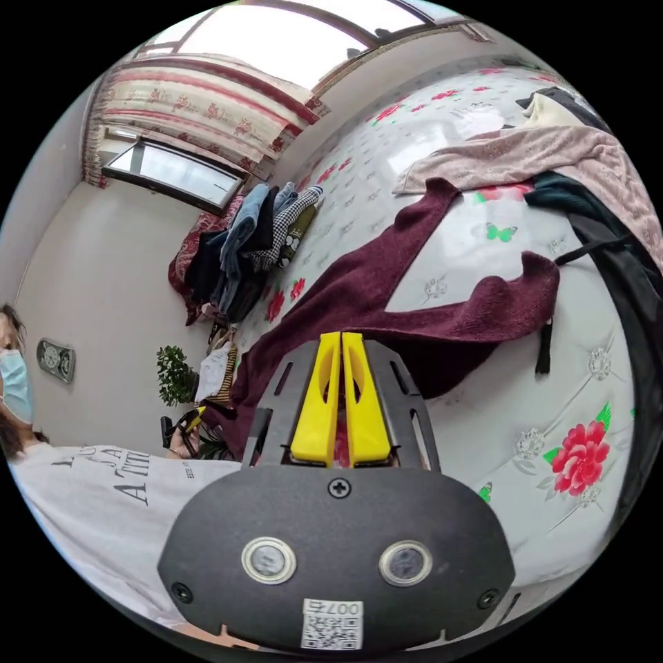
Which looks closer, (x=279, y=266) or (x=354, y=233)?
(x=354, y=233)

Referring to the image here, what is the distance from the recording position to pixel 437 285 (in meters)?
0.232

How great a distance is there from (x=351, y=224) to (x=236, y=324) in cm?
85.1

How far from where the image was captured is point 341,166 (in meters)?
0.664

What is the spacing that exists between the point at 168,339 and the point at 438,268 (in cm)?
169.9

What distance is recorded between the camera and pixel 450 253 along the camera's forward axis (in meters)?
0.226

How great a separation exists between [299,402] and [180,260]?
162.2 cm

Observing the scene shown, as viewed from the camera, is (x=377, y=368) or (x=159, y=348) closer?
(x=377, y=368)

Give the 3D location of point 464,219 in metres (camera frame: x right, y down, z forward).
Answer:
(0.200, -0.174, 0.217)

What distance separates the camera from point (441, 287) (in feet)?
0.742

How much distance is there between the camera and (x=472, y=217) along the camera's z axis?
208mm

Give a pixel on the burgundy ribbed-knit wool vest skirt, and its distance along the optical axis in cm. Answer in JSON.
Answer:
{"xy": [386, 289], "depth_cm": 29.2}

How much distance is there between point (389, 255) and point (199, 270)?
2.806 feet

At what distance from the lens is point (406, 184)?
12.17 inches

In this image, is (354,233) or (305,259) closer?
(354,233)

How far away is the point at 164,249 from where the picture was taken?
1216mm

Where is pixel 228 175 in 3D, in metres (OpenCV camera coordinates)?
(-0.936, -1.490, 1.276)

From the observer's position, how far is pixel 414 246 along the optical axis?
273 millimetres
